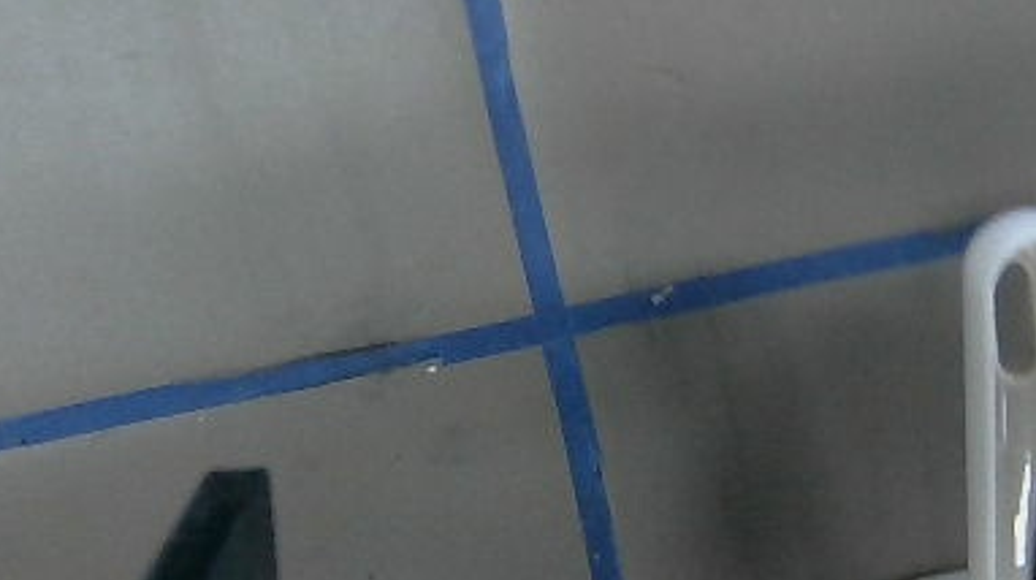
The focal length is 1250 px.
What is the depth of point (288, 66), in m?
0.377
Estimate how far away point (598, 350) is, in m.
0.390
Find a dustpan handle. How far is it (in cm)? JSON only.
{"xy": [1034, 388], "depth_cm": 40.0}
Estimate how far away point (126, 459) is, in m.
0.387
